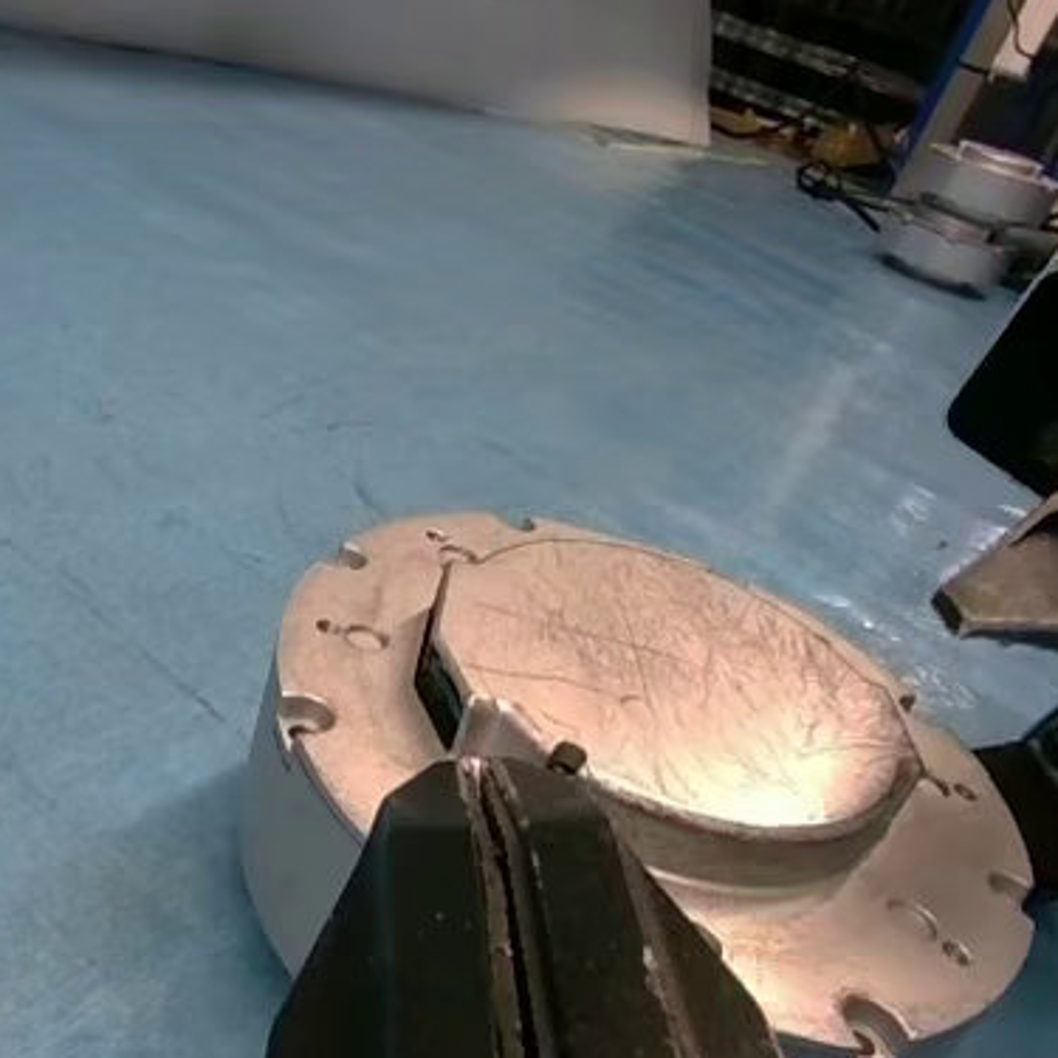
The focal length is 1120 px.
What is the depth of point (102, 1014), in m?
0.125
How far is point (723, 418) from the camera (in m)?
0.392
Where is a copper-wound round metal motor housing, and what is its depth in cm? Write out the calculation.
Location: (828, 830)
Endpoints: (268, 686), (1026, 954)
Span in pixels = √((1026 - 268)² + (954 - 686)²) = 804 px
Physical span ≈ 8.7 cm
Distance from the camera = focal length · physical span / span in pixels = 1120 · 8.7 / 804 = 12.1 cm
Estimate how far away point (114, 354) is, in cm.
27.8
